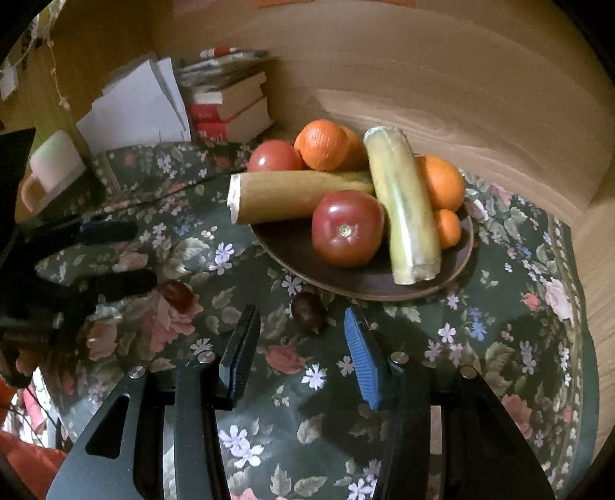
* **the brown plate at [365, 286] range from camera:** 13.9 centimeters
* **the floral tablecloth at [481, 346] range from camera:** 12.2 centimeters
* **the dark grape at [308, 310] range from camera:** 13.9 centimeters
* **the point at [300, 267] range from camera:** 14.6 centimeters
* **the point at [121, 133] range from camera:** 25.6 centimeters
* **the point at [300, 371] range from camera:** 12.6 centimeters
